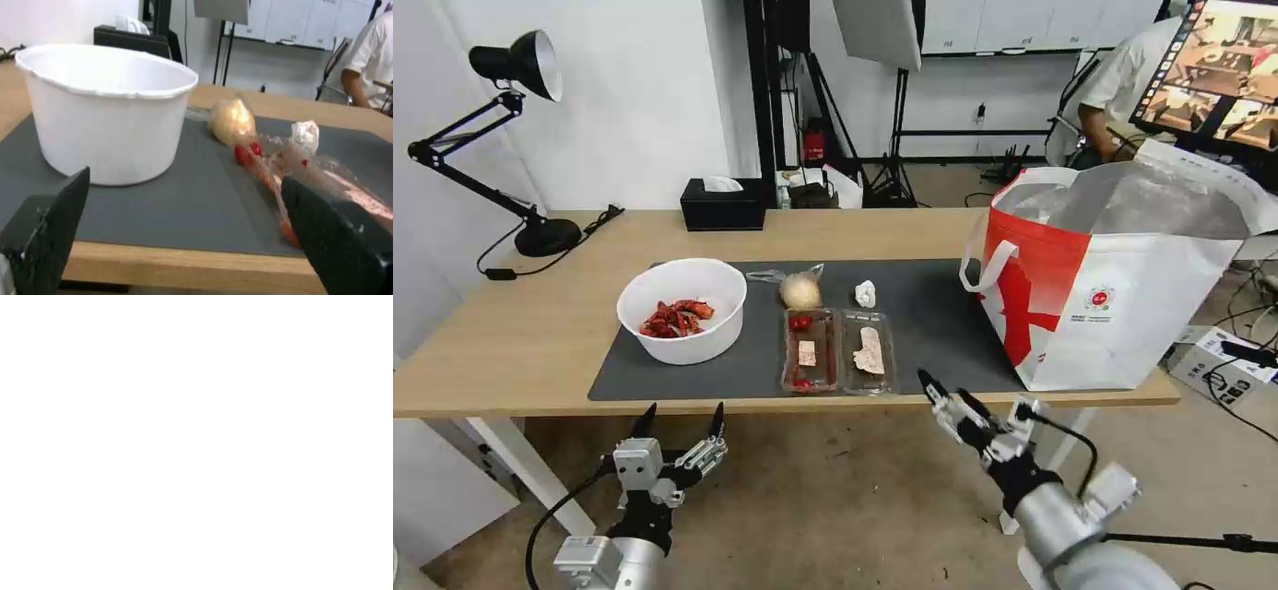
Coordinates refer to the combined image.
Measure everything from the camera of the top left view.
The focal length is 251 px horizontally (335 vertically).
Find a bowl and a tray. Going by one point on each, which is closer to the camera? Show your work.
Bowl: at (106, 113), depth ≈ 24.8 cm
Tray: at (329, 178), depth ≈ 32.5 cm
Depths: 24.8 < 32.5
Answer: bowl
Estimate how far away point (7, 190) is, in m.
0.265
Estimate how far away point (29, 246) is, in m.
0.077
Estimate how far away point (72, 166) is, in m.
0.283
